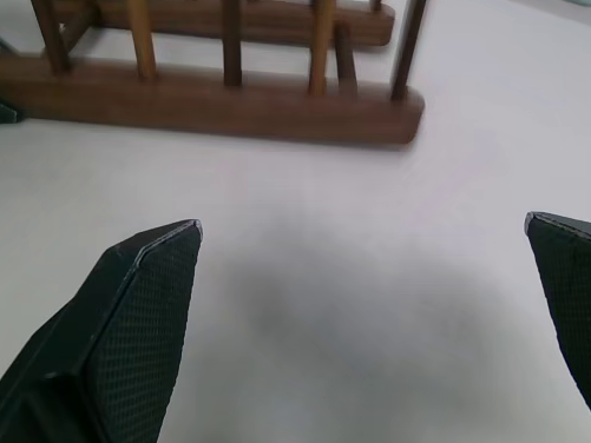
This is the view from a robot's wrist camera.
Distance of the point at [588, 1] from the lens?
about 432 millimetres

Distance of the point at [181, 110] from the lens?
about 211 millimetres

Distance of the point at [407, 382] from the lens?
about 141 millimetres

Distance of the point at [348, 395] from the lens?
about 138 millimetres

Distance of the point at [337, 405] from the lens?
about 136 millimetres

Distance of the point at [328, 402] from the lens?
about 136 millimetres

